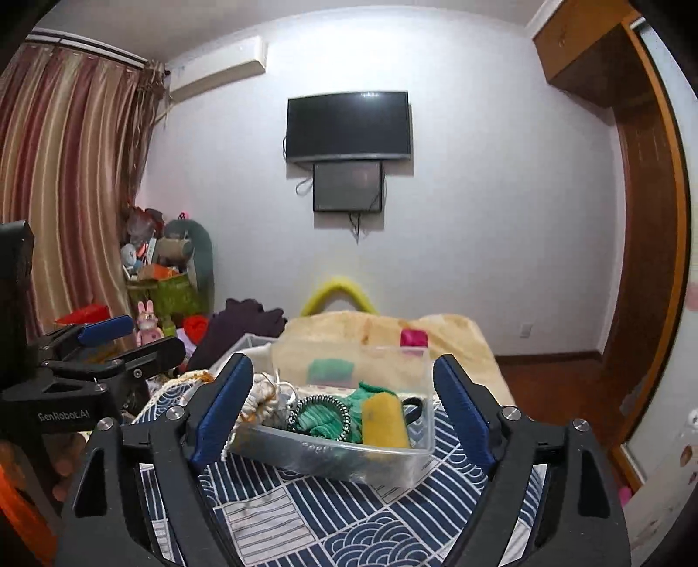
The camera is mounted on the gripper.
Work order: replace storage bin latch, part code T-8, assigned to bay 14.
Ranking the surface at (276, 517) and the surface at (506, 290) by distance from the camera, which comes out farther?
surface at (506, 290)

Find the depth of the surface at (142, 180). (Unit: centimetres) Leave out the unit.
164.3

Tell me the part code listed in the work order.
Part code T-8

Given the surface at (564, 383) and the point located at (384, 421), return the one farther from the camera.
surface at (564, 383)

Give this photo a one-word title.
Bedroom

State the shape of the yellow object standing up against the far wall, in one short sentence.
It is curved like an arch.

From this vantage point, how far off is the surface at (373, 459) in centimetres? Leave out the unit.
18.9

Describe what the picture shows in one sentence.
A clear plastic bin of assorted small items sits on a blue and white patterned cloth between two dark gripper jaws, in a room with a wall-mounted screen, striped curtains and an air conditioner.

